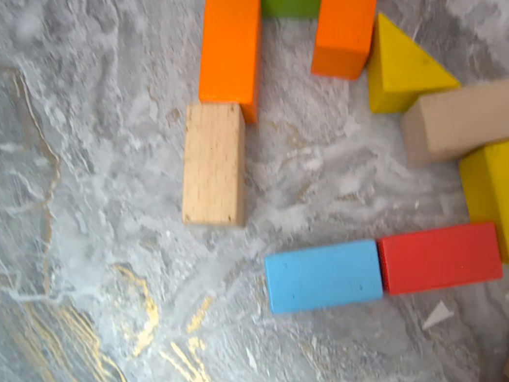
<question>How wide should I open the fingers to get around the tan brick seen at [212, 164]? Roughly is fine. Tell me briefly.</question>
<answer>roughly 0.03m</answer>
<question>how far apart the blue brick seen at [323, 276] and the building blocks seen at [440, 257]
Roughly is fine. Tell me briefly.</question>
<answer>Straight line: 0.06m.</answer>
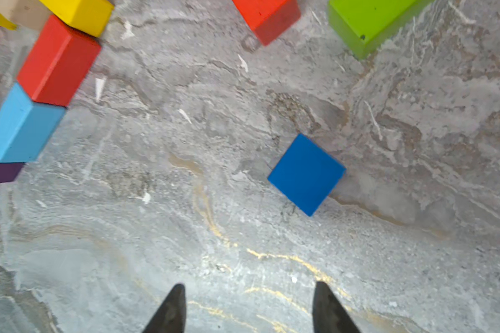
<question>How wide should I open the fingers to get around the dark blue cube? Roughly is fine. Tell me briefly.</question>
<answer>roughly 0.03m</answer>
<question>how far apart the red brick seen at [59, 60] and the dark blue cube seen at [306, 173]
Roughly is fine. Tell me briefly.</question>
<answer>Straight line: 0.20m.</answer>
